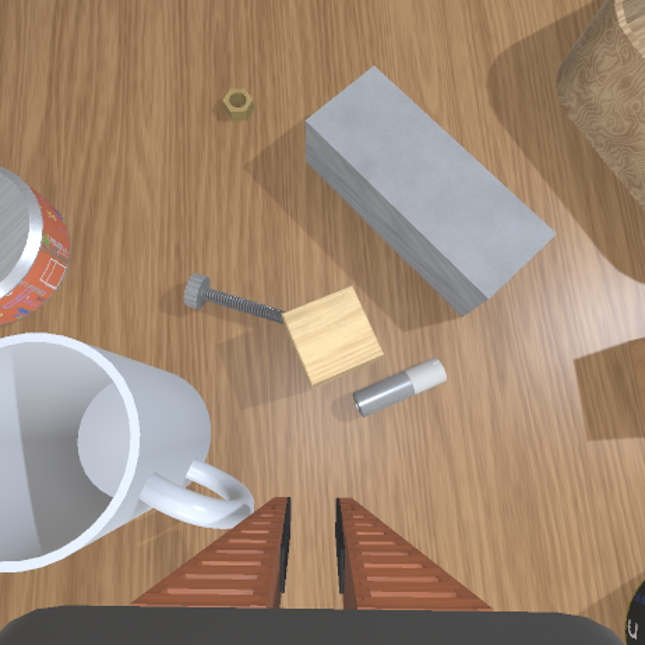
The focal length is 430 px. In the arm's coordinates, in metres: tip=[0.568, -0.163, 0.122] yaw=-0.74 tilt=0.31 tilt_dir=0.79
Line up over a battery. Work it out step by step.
Battery: pixel (399, 387)
Going straight down, the gripper lands at: (311, 485)
Gap right in the image ≈ 0.046 m
Gap up in the image ≈ 0.052 m
Image right, in the arm's axes = (cos(yaw), sin(yaw)) = (cos(-0.74), sin(-0.74)) = (0.738, -0.674)
Image up, in the arm's axes = (-sin(yaw), cos(yaw)) = (0.674, 0.738)
Move = gap right × image right + gap up × image up = 0.046 × (0.738, -0.674) + 0.052 × (0.674, 0.738) = (0.069, 0.007) m
New position = tip + move = (0.568, -0.163) + (0.069, 0.007) = (0.637, -0.156) m
Length of the move = √(0.069² + 0.007²) = 0.069 m
Lined up before moving (within 0.02 m)? 0.069 ≥ 0.02, so no
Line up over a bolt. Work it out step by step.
Bolt: pixel (204, 295)
Going straight down, the gripper lands at: (311, 485)
Gap right in the image ≈ -0.061 m
Gap up in the image ≈ 0.101 m
Image right, in the arm's axes = (cos(yaw), sin(yaw)) = (cos(-0.74), sin(-0.74)) = (0.738, -0.674)
Image up, in the arm's axes = (-sin(yaw), cos(yaw)) = (0.674, 0.738)
Move = gap right × image right + gap up × image up = -0.061 × (0.738, -0.674) + 0.101 × (0.674, 0.738) = (0.023, 0.116) m
New position = tip + move = (0.568, -0.163) + (0.023, 0.116) = (0.591, -0.047) m
Length of the move = √(0.023² + 0.116²) = 0.118 m
Lined up before moving (within 0.02 m)? 0.118 ≥ 0.02, so no
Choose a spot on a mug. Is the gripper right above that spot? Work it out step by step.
Mug: pixel (57, 453)
Going straight down, the gripper lands at: (311, 485)
Gap right in the image ≈ -0.124 m
Gap up in the image ≈ 0.017 m
Image right, in the arm's axes = (cos(yaw), sin(yaw)) = (cos(-0.74), sin(-0.74)) = (0.738, -0.674)
Image up, in the arm's axes = (-sin(yaw), cos(yaw)) = (0.674, 0.738)
Move = gap right × image right + gap up × image up = -0.124 × (0.738, -0.674) + 0.017 × (0.674, 0.738) = (-0.080, 0.096) m
New position = tip + move = (0.568, -0.163) + (-0.080, 0.096) = (0.488, -0.067) m
Length of the move = √((-0.080)² + 0.096²) = 0.125 m
Lined up (within 0.02 m)? 0.125 ≥ 0.02, so no
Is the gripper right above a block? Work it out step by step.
Block: pixel (331, 337)
Going straight down, the gripper lands at: (311, 485)
Gap right in the image ≈ 0.008 m
Gap up in the image ≈ 0.074 m
Image right, in the arm's axes = (cos(yaw), sin(yaw)) = (cos(-0.74), sin(-0.74)) = (0.738, -0.674)
Image up, in the arm's axes = (-sin(yaw), cos(yaw)) = (0.674, 0.738)
Move = gap right × image right + gap up × image up = 0.008 × (0.738, -0.674) + 0.074 × (0.674, 0.738) = (0.056, 0.049) m
New position = tip + move = (0.568, -0.163) + (0.056, 0.049) = (0.624, -0.114) m
Length of the move = √(0.056² + 0.049²) = 0.074 m
Lined up (within 0.02 m)? 0.074 ≥ 0.02, so no
